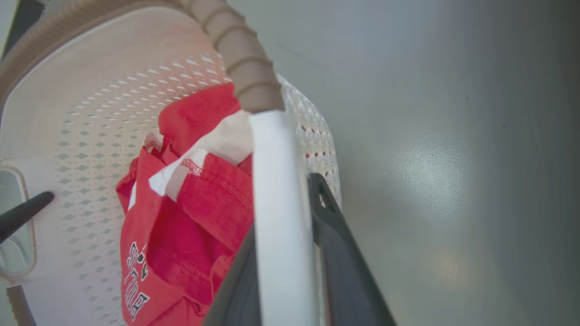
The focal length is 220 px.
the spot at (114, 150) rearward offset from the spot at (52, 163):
34 millimeters
